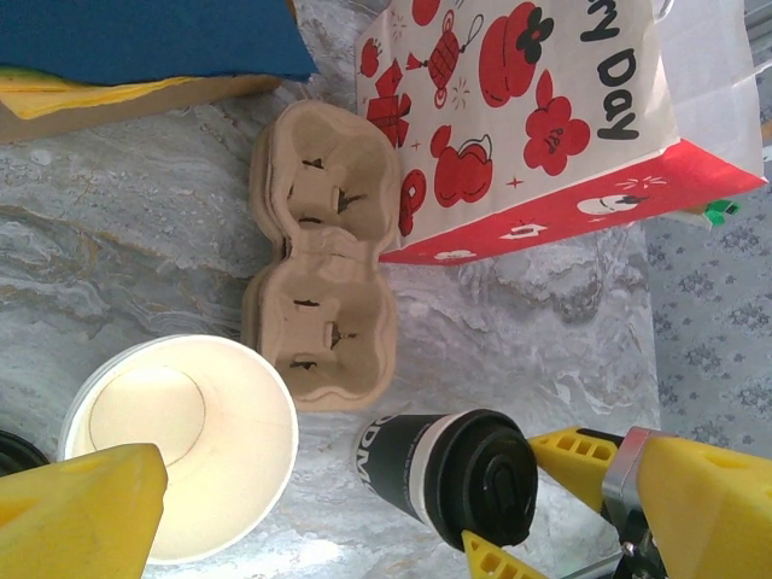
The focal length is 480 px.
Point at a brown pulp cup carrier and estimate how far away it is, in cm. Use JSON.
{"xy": [320, 308], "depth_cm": 36.3}
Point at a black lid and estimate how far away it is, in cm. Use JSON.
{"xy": [489, 483], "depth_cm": 28.9}
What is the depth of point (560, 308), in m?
0.58
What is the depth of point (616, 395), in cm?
62.8
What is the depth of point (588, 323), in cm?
60.9
